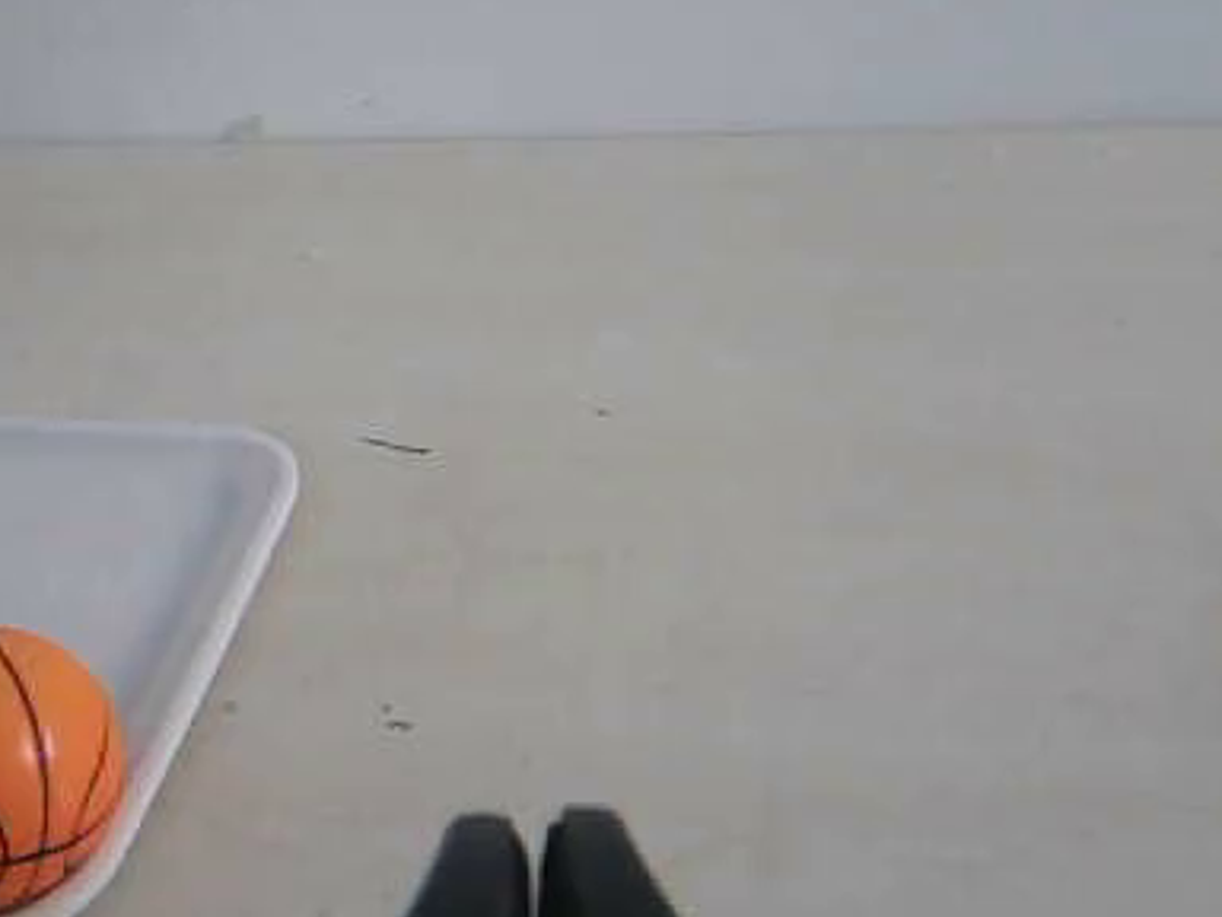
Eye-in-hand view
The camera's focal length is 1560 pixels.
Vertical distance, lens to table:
265 mm.
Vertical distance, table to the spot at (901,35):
39 mm.
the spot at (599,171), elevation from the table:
0 mm.
